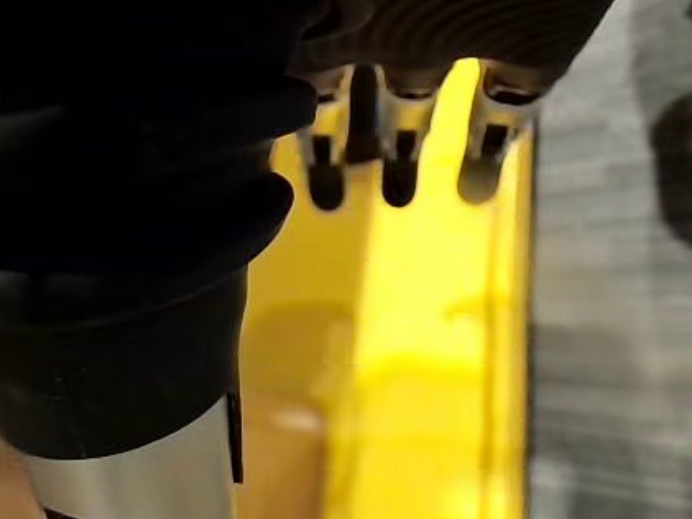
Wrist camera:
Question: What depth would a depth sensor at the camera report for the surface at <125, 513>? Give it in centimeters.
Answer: 7.2 centimeters

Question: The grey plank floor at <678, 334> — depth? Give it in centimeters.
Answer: 49.6 centimeters

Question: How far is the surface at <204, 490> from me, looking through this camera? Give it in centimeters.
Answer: 8.1 centimeters

